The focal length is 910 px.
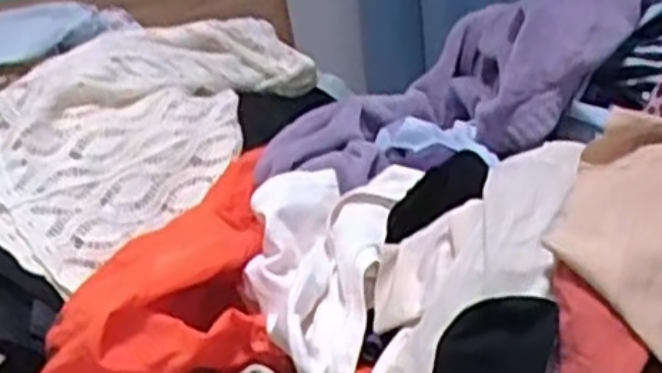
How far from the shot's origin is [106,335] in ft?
2.082

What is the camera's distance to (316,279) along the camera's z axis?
2.142ft

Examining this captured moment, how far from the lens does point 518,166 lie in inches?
25.42

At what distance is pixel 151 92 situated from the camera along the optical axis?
911mm

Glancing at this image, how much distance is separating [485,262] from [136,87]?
1.439ft

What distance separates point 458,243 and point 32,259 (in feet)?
1.133

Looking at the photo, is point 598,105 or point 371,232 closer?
point 371,232

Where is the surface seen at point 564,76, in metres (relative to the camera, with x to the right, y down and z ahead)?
(0.199, -0.093, 0.777)

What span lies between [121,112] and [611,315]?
529mm

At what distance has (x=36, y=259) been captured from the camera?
2.410ft

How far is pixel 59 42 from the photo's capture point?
133.3 cm

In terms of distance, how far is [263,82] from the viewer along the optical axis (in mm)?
1041

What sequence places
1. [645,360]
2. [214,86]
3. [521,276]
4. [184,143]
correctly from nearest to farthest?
[645,360], [521,276], [184,143], [214,86]

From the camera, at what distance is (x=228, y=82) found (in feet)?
3.235

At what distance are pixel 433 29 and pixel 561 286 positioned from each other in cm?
166.8

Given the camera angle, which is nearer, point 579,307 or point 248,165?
point 579,307

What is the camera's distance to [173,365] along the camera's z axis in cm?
64.7

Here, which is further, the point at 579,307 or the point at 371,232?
the point at 371,232

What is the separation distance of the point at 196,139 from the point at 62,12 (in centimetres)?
70.5

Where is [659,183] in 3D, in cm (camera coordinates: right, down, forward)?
(21.8, -0.2, 60.1)

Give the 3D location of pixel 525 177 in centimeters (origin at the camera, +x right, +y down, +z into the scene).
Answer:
(13.5, -0.6, 62.9)

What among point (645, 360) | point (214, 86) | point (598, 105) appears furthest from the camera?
point (214, 86)

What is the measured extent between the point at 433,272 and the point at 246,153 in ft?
0.892
